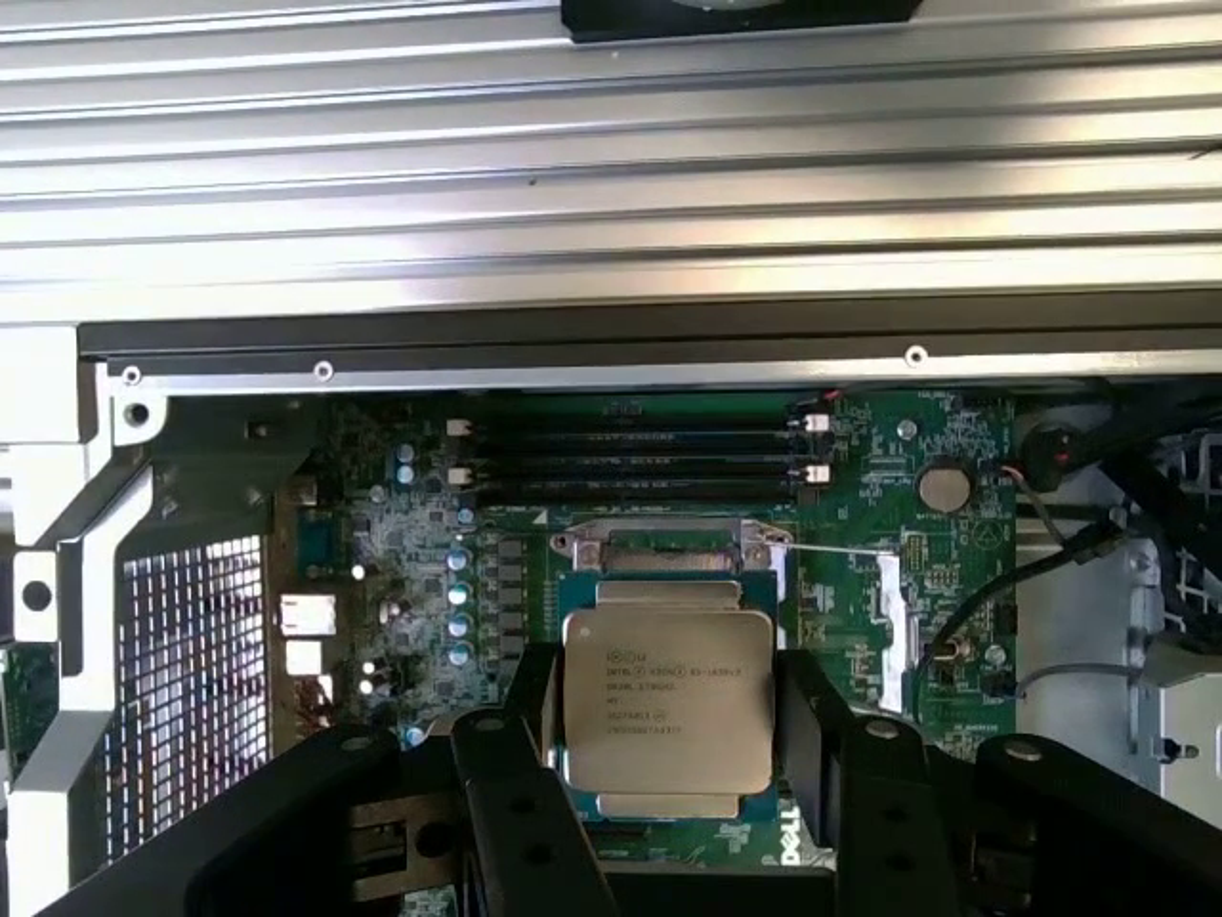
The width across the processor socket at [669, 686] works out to 3.8 centimeters.
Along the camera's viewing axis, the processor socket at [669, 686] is 13.7 centimeters out.
